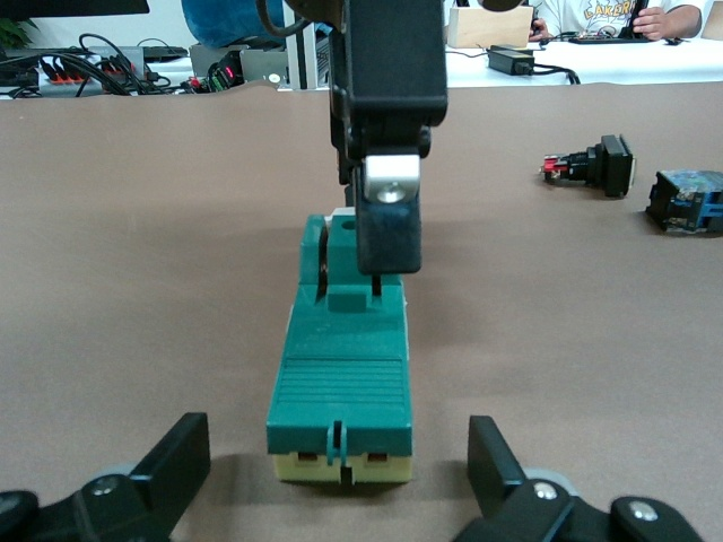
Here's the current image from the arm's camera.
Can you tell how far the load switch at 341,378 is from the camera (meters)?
0.140 meters.

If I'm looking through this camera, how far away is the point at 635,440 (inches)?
6.0 inches.

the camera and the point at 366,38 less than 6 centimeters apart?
Nope.

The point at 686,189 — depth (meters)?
0.267 meters.

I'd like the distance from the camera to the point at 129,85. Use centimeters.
69.3 centimeters.

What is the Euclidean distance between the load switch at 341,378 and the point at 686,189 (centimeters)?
25.6 centimeters.

